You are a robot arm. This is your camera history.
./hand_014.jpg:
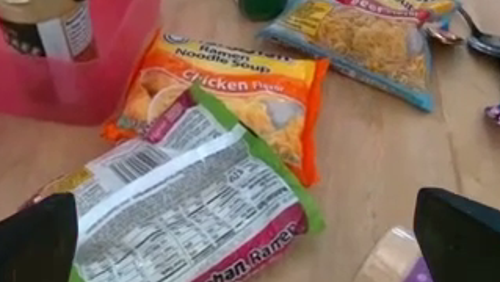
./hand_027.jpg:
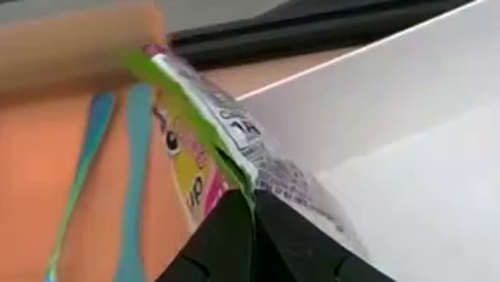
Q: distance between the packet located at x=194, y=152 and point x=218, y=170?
About 12 millimeters.
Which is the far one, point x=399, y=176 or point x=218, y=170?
I'd go with point x=399, y=176.
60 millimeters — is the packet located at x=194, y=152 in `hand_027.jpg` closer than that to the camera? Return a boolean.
False
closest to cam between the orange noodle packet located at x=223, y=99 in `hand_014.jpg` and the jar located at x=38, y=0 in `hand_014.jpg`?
The nearer one is the jar.
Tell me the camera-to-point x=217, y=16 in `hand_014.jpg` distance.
The depth is 456 millimeters.
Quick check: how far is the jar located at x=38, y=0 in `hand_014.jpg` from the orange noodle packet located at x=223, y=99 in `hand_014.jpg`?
About 130 millimeters apart.
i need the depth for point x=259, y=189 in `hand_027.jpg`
Looks like 105 millimeters.
